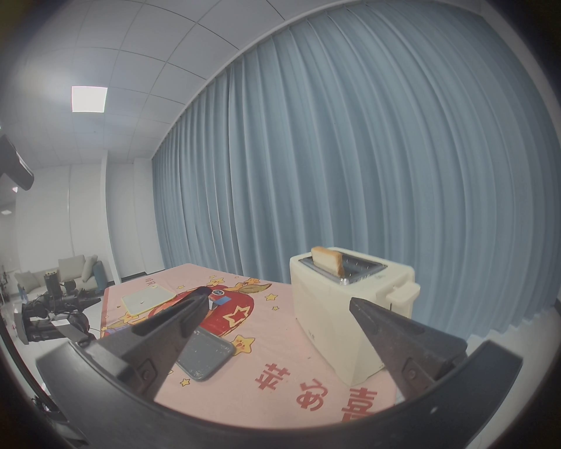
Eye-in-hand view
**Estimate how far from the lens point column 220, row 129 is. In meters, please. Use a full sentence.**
Judging by eye, point column 220, row 129 is 1.36 m from the camera.

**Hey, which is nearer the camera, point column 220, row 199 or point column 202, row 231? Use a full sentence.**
Between point column 220, row 199 and point column 202, row 231, the one closer to the camera is point column 220, row 199.

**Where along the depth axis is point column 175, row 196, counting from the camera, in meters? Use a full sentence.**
In this image, the depth of point column 175, row 196 is roughly 2.13 m.

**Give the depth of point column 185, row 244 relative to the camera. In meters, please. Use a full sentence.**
The depth of point column 185, row 244 is 2.08 m.

